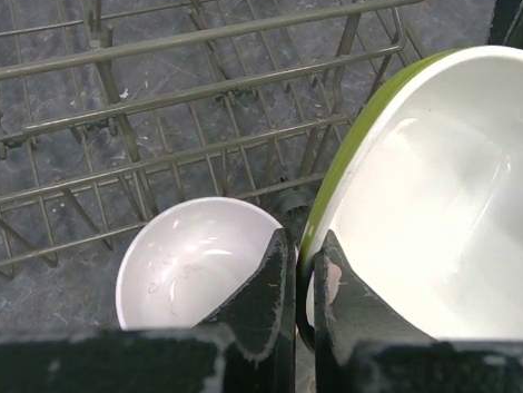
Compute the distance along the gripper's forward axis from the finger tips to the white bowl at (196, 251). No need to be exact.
9 cm

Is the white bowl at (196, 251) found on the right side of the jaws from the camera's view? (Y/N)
N

